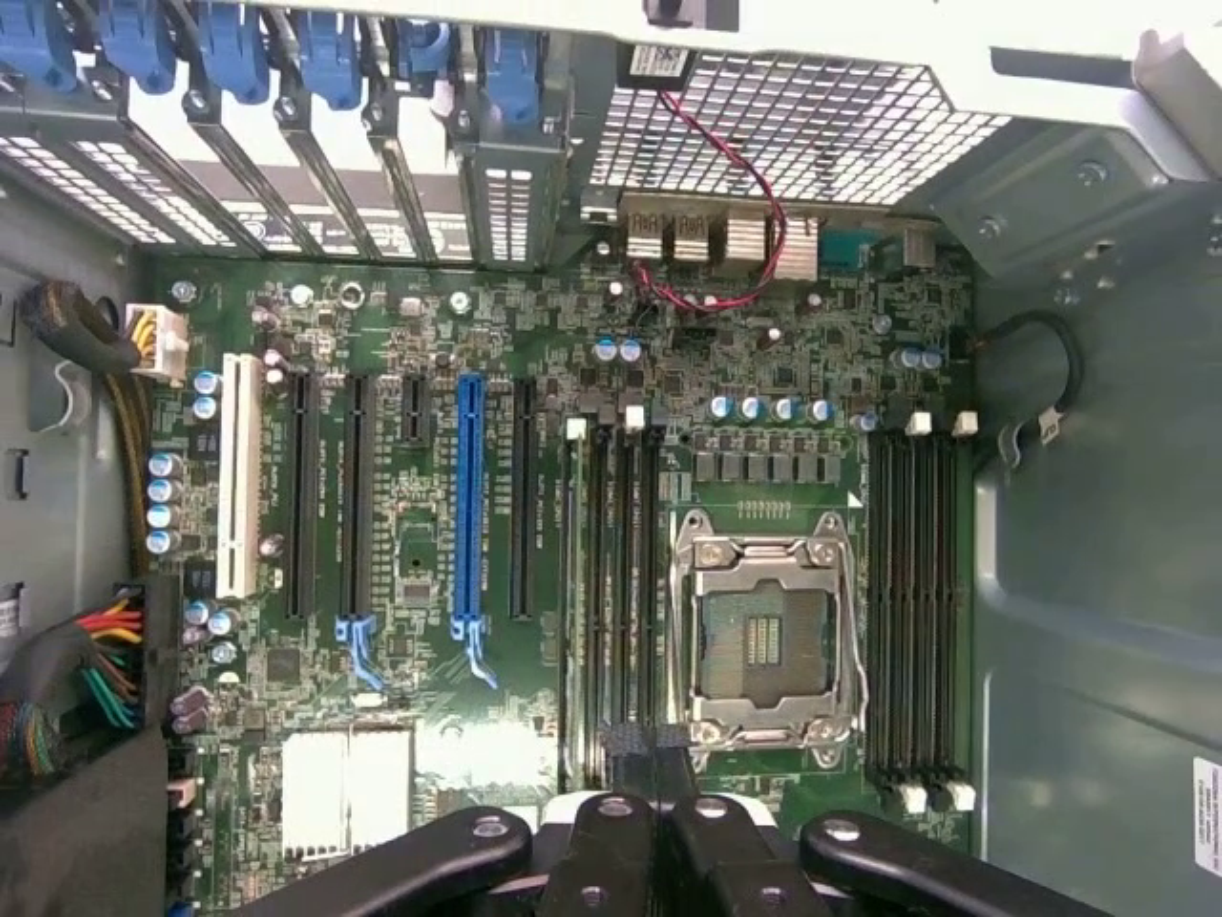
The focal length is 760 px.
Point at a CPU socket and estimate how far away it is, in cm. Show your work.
Pixel: (766, 660)
Opposite edges: (767, 535), (767, 747)
Apparent size = 747 - 535 = 212 px
Real size ≈ 8.3 cm
Depth = focal length · real size / apparent size = 760 · 8.3 / 212 = 29.8 cm
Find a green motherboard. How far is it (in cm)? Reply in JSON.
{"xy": [333, 744], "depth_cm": 27.2}
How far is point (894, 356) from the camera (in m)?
0.309
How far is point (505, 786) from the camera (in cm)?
28.6
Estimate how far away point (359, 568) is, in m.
0.271
